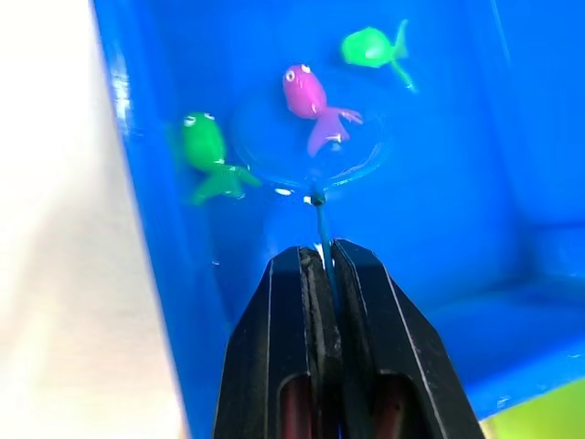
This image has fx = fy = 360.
| estimated 3D distance, the pink fish located at x=311, y=96 to pixel x=14, y=160 | 5.3 in |
| the pink fish located at x=311, y=96 distance from viewpoint | 6.0 in |
| front-most of pixel x=50, y=306, pixel x=481, y=39 | pixel x=50, y=306 |
| point-to-point distance pixel x=50, y=306–pixel x=73, y=142 | 2.9 in |
| pixel x=271, y=247 depth (from camera) | 6.1 in |
| camera range to pixel x=14, y=160 | 6.1 in |
| camera range to pixel x=257, y=190 | 6.2 in |
